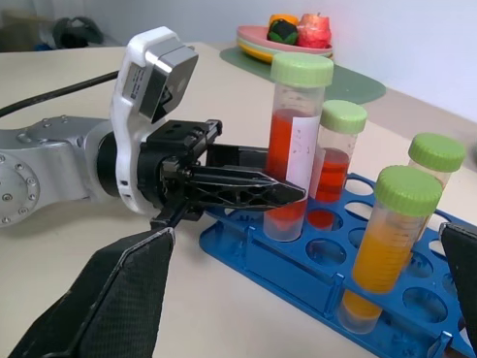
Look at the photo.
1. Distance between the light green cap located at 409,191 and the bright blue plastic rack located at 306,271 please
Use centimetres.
10.0 centimeters
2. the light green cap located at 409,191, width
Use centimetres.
I'd say 3.3 centimeters.
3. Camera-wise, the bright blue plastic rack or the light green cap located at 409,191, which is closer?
Looks like the light green cap.
